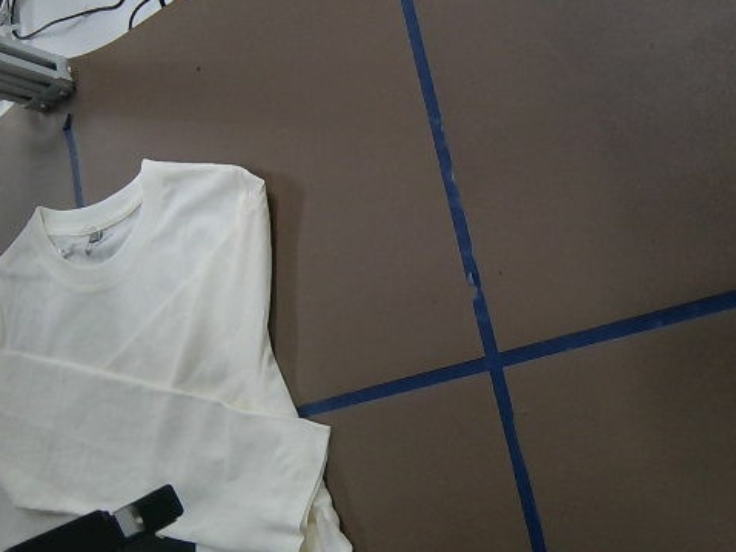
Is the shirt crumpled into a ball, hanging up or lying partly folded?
Lying partly folded.
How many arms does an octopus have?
Eight arms.
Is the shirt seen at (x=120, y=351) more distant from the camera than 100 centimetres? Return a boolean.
False
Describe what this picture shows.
A white shirt lies partly folded on a brown surface marked with crossing strips of blue tape, with a black gripper at the bottom edge.
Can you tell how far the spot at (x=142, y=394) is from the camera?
The spot at (x=142, y=394) sits about 66.2 centimetres away.
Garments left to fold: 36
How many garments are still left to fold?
There are 36 garments left to fold.
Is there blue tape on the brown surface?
Yes, there is.
